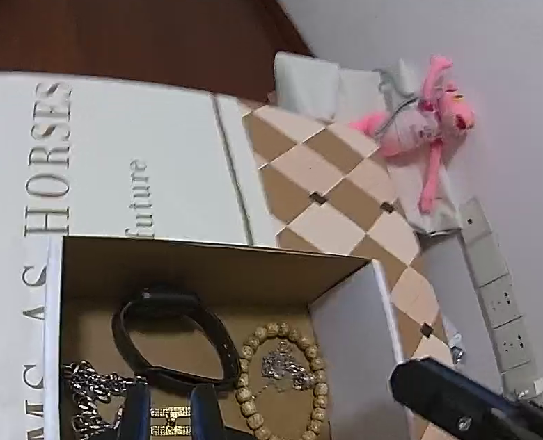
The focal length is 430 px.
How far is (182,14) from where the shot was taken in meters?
1.275

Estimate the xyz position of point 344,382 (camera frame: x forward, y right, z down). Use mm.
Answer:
(251, 49, 98)

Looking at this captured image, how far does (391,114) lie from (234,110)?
0.579m

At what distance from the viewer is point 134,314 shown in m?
0.227

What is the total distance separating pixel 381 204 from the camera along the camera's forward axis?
40.2 centimetres

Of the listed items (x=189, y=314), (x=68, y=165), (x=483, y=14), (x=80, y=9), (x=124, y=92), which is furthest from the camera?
(x=80, y=9)

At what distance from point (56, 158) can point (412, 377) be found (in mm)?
251

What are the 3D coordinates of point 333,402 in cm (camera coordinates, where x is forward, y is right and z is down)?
(25.4, 4.4, 11.3)

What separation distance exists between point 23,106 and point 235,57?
107.2 centimetres

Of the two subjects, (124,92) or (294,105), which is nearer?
(124,92)

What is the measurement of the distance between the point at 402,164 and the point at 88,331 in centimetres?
83.5

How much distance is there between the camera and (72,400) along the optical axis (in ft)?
0.604

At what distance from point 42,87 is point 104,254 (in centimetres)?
19.2

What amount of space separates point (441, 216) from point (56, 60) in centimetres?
96.5

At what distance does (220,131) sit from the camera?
1.144ft

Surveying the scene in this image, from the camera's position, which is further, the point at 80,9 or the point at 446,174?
the point at 80,9

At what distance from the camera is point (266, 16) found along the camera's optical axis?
1.524 m

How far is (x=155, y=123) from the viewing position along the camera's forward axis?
32.0 cm

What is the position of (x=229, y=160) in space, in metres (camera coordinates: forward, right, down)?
(0.335, -0.032, -0.047)

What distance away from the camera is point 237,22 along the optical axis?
4.577 ft

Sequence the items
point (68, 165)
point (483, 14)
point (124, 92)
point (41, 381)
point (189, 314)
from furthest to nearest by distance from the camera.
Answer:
point (483, 14) > point (124, 92) > point (68, 165) > point (189, 314) > point (41, 381)

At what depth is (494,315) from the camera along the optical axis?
2.541ft
